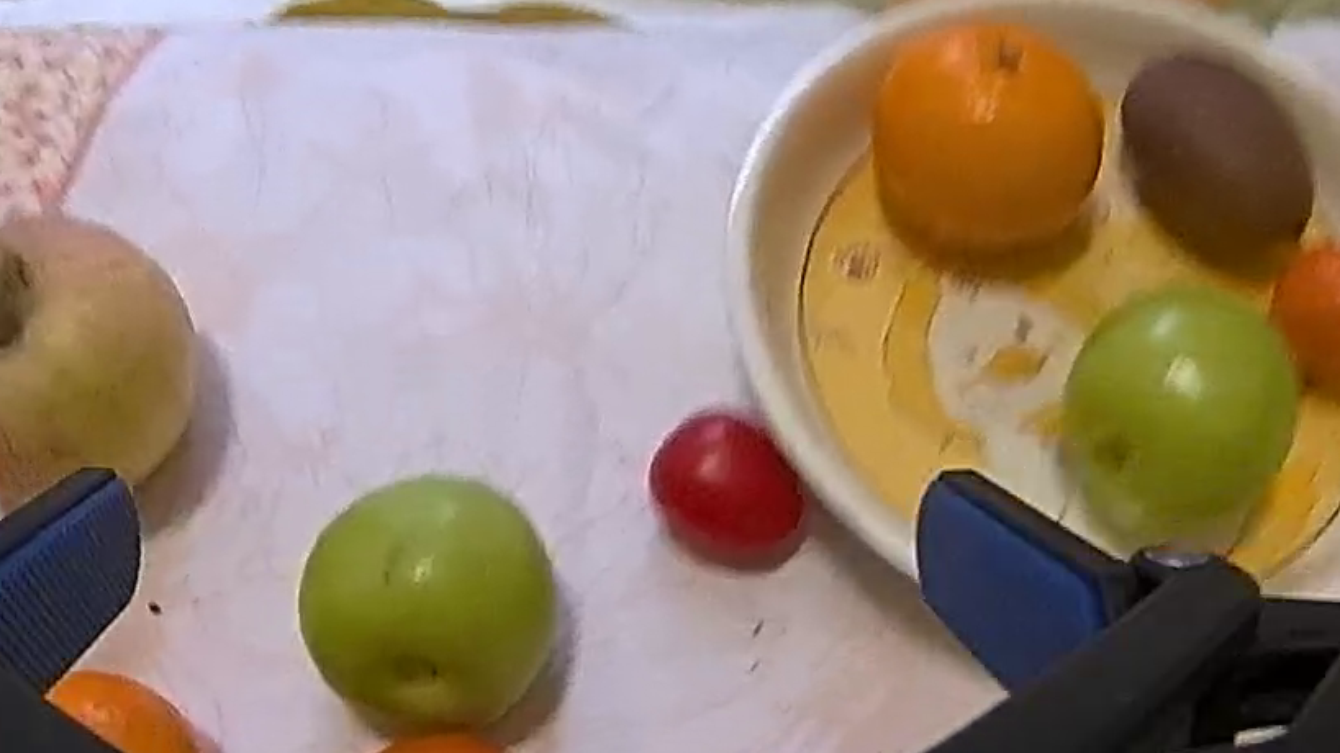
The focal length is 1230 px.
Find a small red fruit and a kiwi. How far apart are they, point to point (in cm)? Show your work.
Small red fruit: at (723, 485), depth ≈ 26.2 cm
Kiwi: at (1214, 159), depth ≈ 28.3 cm
Difference in the image plane ≈ 15.6 cm
Depth difference = 28.3 - 26.2 = 2.1 cm
Distance = √(difference in the image plane² + depth difference²) = √(15.6² + 2.1²) = 15.7 cm
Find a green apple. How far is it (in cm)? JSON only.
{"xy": [1178, 405], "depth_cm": 22.7}
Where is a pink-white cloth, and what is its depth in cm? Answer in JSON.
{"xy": [418, 202], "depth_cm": 35.4}
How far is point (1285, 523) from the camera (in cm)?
24.4
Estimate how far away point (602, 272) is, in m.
0.33
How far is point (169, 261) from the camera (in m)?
0.35
